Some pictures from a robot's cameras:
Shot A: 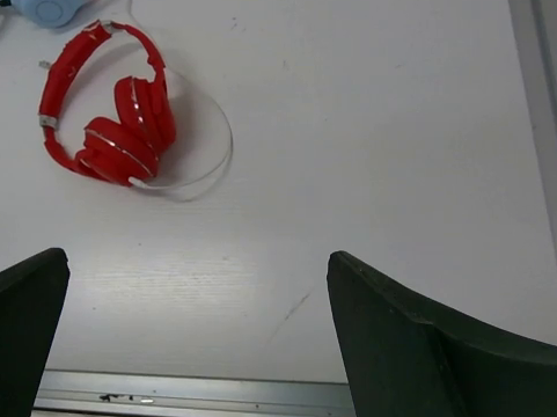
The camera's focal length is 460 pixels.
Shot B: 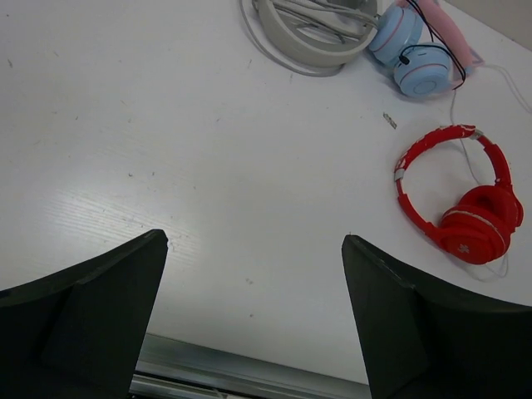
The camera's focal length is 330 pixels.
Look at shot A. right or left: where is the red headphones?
left
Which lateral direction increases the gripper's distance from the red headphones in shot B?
left
